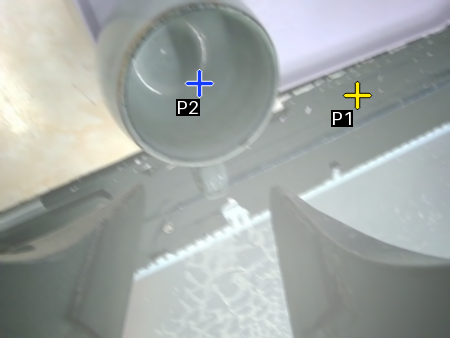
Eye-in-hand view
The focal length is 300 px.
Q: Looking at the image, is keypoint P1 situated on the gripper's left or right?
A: right
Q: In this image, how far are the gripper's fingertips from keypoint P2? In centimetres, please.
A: 9.7 centimetres
